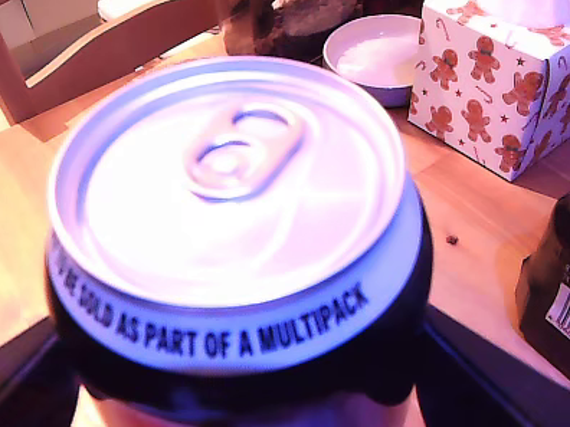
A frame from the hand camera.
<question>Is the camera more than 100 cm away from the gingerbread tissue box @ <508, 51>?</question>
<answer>No</answer>
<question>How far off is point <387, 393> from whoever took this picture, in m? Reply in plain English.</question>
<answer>Measured from the camera, point <387, 393> is 0.096 m away.</answer>
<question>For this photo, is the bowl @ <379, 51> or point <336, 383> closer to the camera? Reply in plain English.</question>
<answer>Looking at the bowl @ <379, 51> and point <336, 383>, the camera sits closer to point <336, 383>.</answer>
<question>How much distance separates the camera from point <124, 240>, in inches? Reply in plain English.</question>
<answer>The camera is separated from point <124, 240> by 3.3 in.</answer>
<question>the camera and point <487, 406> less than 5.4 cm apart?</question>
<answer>No</answer>
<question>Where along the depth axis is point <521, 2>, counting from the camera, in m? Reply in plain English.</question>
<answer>The depth of point <521, 2> is 0.489 m.</answer>
